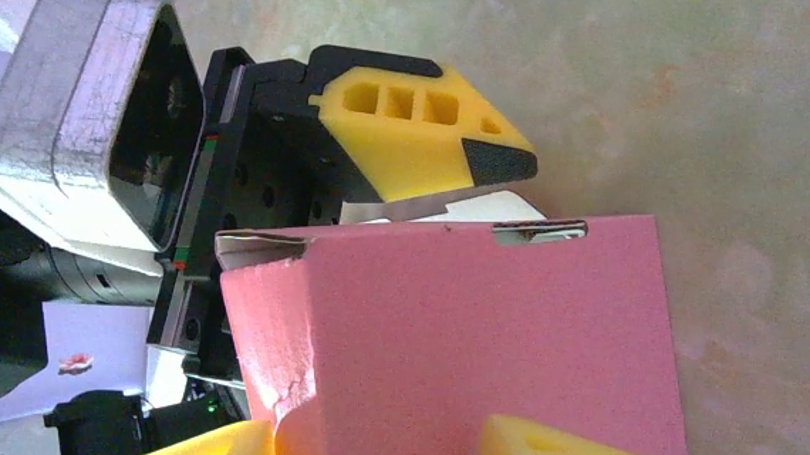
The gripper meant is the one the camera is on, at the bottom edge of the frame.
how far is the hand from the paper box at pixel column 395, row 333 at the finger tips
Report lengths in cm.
It measures 2 centimeters.
